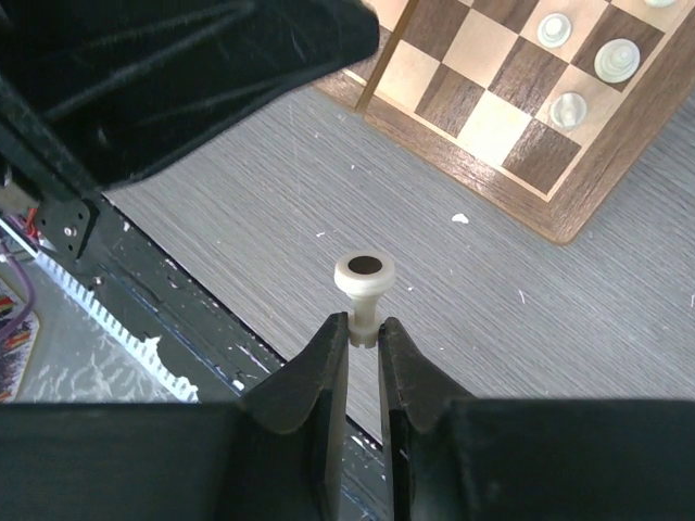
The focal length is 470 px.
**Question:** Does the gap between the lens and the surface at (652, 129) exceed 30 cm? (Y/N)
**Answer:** N

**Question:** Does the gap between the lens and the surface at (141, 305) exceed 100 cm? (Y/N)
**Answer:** N

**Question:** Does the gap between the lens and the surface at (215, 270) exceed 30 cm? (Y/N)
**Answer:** Y

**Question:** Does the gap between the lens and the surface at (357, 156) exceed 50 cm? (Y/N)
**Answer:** N

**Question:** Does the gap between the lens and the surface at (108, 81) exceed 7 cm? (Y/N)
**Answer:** Y

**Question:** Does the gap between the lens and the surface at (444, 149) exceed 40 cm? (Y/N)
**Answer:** N

